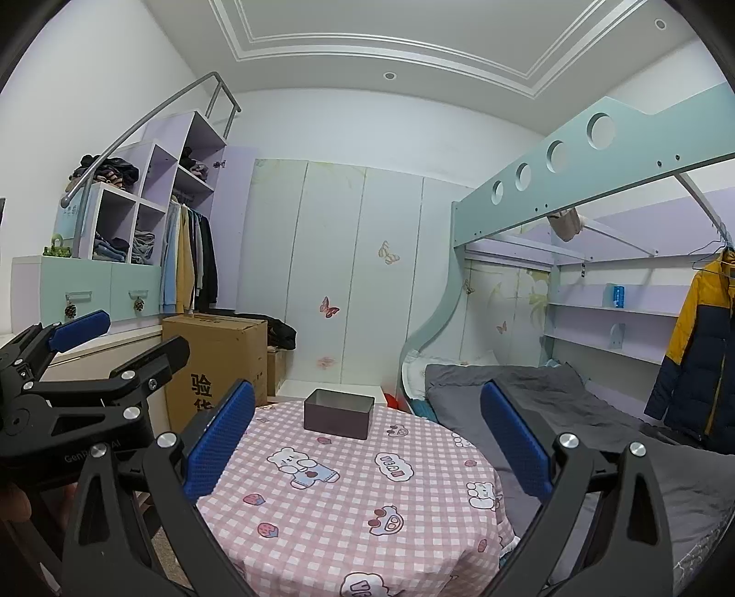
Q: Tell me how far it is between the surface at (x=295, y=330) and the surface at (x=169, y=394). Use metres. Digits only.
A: 0.90
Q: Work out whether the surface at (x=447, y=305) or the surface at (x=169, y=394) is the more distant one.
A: surface at (x=447, y=305)
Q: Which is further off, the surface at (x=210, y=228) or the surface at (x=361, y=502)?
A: surface at (x=210, y=228)
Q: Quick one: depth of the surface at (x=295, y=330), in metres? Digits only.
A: 1.77
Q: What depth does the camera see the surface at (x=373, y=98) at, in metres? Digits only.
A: 1.79
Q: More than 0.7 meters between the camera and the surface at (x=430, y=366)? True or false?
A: true
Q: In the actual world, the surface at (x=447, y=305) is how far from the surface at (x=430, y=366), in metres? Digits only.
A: 0.43
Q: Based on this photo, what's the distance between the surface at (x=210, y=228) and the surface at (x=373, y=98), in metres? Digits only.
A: 1.53
